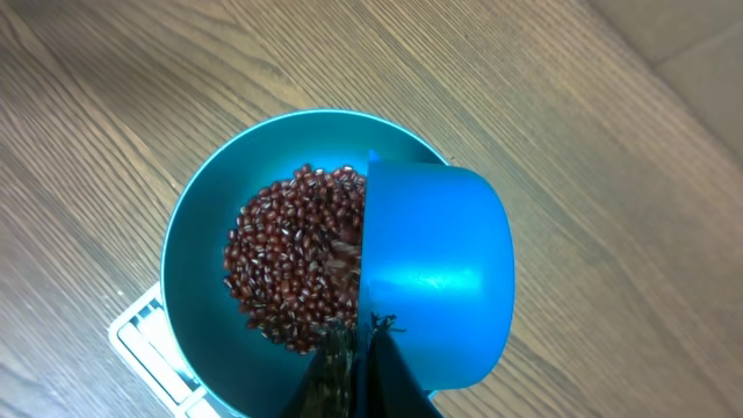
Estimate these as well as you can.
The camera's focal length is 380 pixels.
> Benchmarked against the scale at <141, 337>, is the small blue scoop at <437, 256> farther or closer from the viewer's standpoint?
closer
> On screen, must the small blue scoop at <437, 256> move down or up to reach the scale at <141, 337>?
down
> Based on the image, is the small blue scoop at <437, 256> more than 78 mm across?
nope
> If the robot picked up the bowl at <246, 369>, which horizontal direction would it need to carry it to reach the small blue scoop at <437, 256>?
right
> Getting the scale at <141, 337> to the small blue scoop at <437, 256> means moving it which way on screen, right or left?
right
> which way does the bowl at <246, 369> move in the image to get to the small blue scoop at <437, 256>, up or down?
up
